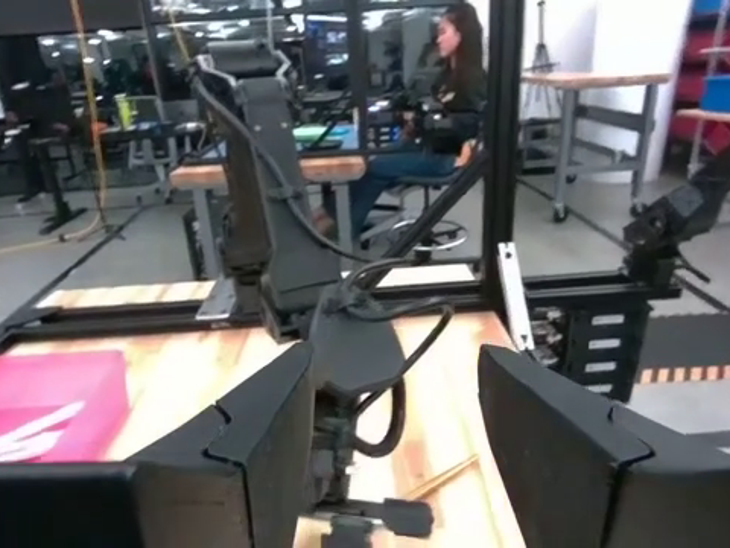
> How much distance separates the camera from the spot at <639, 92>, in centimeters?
334.9cm
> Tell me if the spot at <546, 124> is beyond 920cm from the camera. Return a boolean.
False
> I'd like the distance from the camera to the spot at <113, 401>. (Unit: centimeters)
52.1cm
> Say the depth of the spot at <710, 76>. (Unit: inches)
128.3in
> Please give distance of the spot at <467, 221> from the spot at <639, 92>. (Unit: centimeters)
147.4cm
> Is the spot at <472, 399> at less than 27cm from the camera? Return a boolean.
False
